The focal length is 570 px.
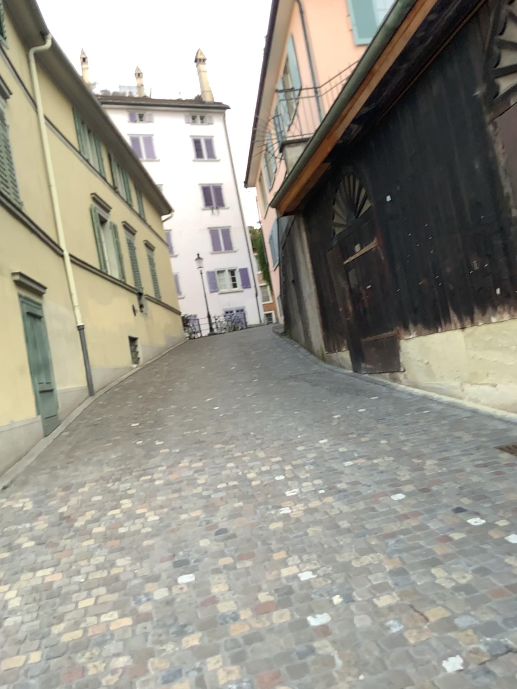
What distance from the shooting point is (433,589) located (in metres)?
2.67

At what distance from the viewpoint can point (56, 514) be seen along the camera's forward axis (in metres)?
4.55

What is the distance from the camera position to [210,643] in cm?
251

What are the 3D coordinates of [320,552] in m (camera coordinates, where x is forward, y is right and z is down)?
(3.24, 0.34, 1.18)

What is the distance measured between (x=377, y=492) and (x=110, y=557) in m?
1.83

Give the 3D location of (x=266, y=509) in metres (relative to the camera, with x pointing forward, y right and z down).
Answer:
(4.00, 0.05, 1.16)

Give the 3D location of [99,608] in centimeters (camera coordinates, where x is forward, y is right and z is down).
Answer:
(296, -83, 137)

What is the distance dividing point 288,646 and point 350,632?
27 cm

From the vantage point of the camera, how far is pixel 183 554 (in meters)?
3.45

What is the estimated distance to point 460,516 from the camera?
3391 millimetres

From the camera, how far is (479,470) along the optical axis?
4102 mm

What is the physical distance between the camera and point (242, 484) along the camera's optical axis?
4.58 meters

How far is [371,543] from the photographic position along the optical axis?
3236mm

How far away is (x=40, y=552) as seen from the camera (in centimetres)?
382
